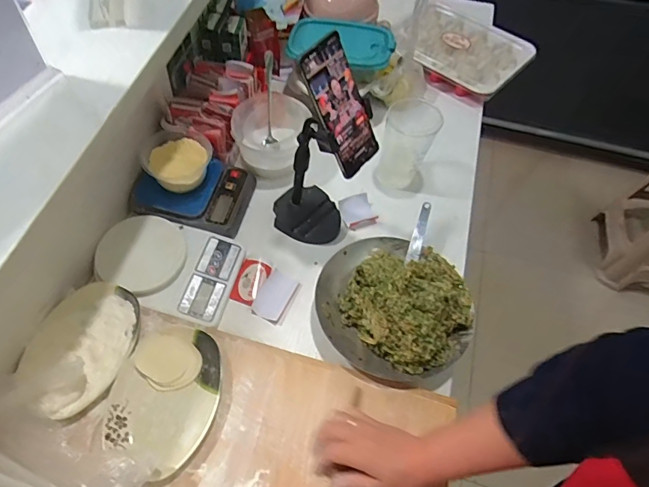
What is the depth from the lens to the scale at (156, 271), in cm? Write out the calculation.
Opposite edges: (97, 243), (231, 288)
Actual span across the line of sight: about 22.3 cm
Span in pixels = sqrt((231 - 97)^2 + (288 - 243)^2) = 141 px
Focal length: about 430 px
Depth = focal length * actual span / span in pixels = 430 * 22.3 / 141 = 68.0 cm
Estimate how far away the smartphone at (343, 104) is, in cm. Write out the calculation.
Opposite edges: (313, 46), (362, 167)
Actual span across the line of sight: about 16.0 cm
Span in pixels = sqrt((362 - 313)^2 + (167 - 46)^2) = 131 px
Depth = focal length * actual span / span in pixels = 430 * 16.0 / 131 = 52.5 cm
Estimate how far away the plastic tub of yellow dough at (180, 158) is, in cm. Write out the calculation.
Opposite edges: (140, 157), (211, 157)
Actual span across the line of sight: about 12.2 cm
Span in pixels = 211 - 140 = 71 px
Depth = focal length * actual span / span in pixels = 430 * 12.2 / 71 = 73.9 cm
